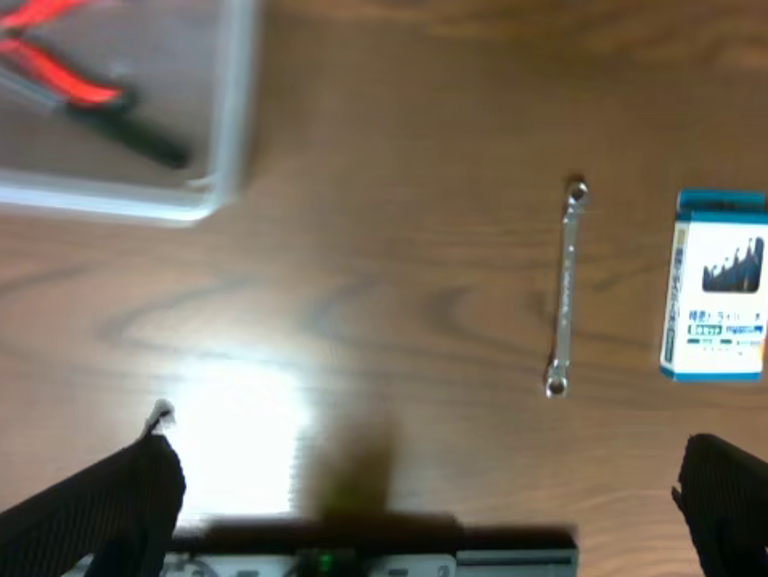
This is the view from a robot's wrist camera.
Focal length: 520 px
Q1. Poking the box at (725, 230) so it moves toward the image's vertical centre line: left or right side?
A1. Right

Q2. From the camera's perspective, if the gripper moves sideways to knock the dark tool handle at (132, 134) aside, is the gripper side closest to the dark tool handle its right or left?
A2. Left

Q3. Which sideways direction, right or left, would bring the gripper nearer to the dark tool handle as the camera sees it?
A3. Left

